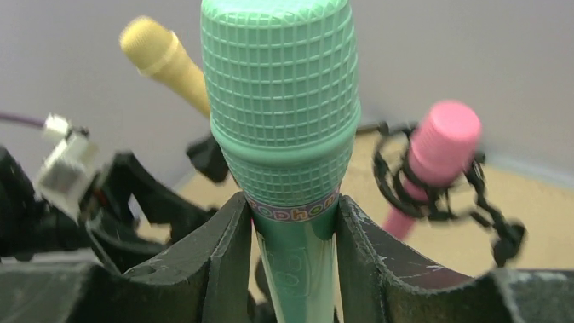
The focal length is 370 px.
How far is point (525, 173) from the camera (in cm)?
70.6
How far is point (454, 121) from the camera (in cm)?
26.7
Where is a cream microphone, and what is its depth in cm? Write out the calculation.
Position in the image: (152, 46)
Endpoints: (159, 82), (183, 46)
Span in the image = √((183 - 159)² + (82 - 46)²) = 43 px
True span ≈ 4.0 cm
Depth = focal length × true span / span in the image = 370 × 4.0 / 43 = 34.4 cm
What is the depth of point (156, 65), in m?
0.33
